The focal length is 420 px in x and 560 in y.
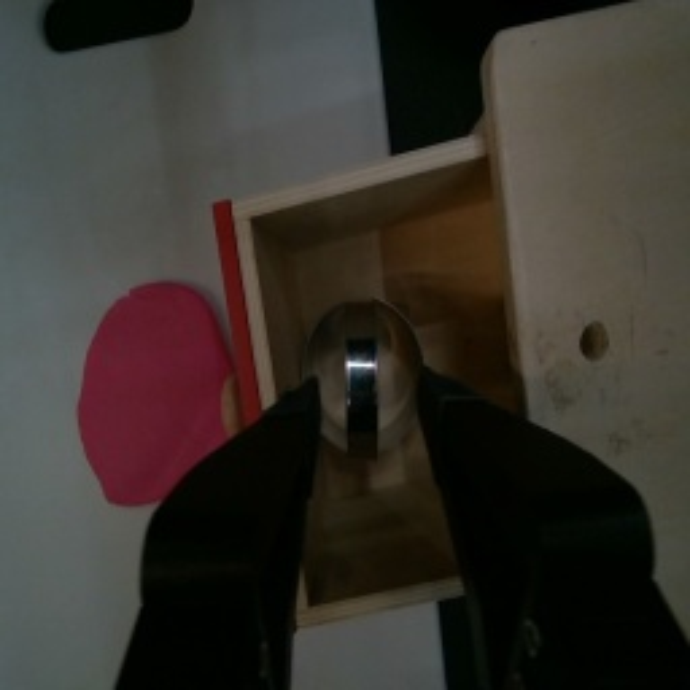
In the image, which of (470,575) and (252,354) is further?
(252,354)

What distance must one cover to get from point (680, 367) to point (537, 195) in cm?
5.6

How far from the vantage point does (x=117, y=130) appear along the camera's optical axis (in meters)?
0.214

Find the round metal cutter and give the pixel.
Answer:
[357, 373]

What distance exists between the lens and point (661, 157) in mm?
119

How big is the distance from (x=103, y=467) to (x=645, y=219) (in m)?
0.248

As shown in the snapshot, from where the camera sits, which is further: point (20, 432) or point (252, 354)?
point (20, 432)

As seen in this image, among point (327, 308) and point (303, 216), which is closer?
point (303, 216)

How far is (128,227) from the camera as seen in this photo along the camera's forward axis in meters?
0.217

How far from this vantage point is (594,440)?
0.400 ft

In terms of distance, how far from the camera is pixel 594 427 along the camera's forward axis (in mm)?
122

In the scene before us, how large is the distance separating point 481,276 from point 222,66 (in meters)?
0.153

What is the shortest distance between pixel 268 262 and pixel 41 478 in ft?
0.553

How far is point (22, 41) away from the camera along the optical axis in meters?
0.214

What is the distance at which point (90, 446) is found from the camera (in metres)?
0.220

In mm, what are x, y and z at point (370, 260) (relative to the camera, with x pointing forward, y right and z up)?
(213, 13, 32)

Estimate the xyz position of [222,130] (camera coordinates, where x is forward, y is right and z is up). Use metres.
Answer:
(0.213, -0.062, 0.082)

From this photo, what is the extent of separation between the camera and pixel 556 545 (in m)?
0.070
